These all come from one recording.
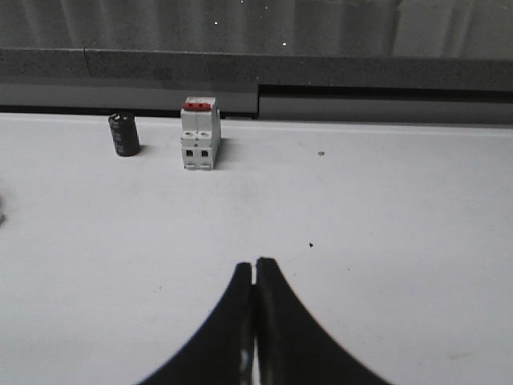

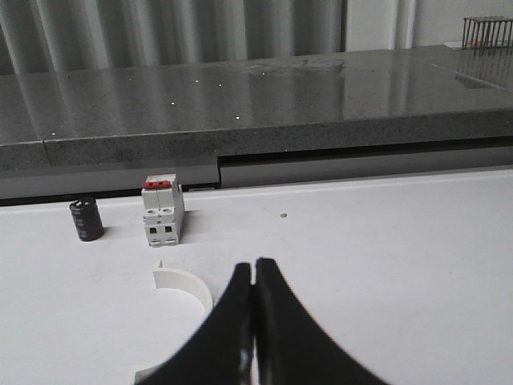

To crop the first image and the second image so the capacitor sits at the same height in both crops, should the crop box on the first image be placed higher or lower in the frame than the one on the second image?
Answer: higher
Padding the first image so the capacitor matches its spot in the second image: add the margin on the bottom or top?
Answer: top
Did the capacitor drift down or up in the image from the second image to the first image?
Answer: up
